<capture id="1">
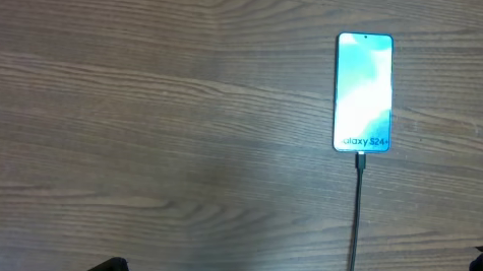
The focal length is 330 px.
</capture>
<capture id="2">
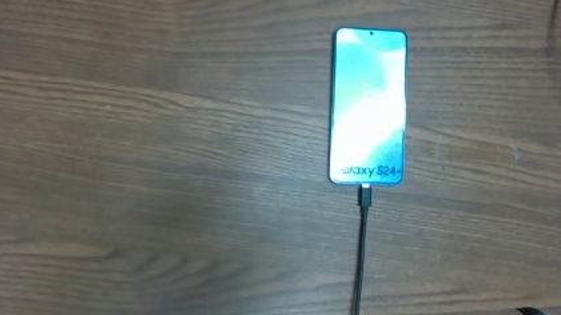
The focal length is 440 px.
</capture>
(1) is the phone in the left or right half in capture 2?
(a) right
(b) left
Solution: a
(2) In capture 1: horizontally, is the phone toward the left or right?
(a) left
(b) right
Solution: b
